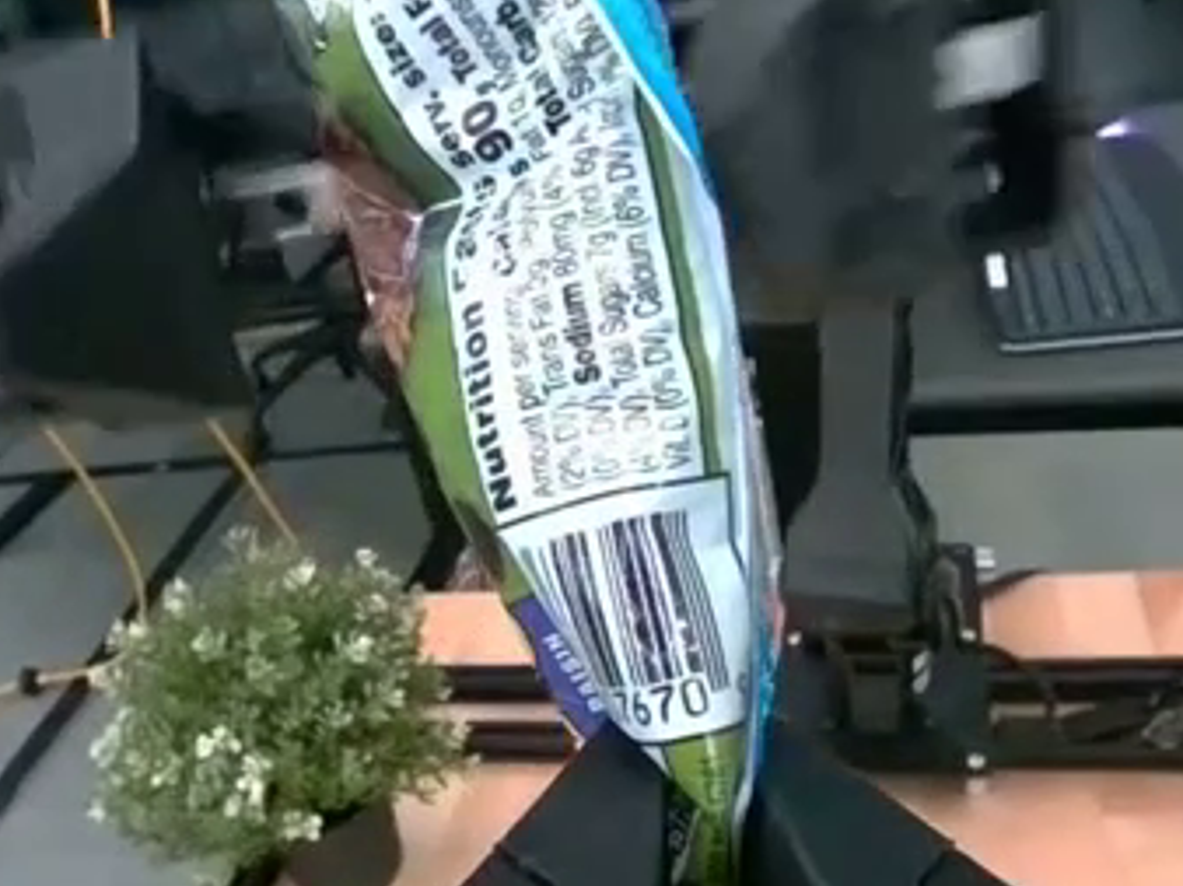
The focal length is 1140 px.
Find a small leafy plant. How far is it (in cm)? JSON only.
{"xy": [274, 716], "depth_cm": 55.2}
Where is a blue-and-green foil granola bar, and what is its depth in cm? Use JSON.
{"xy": [554, 313], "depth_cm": 10.0}
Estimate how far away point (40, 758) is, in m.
2.360
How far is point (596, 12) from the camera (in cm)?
10.0
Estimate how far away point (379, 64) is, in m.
0.103
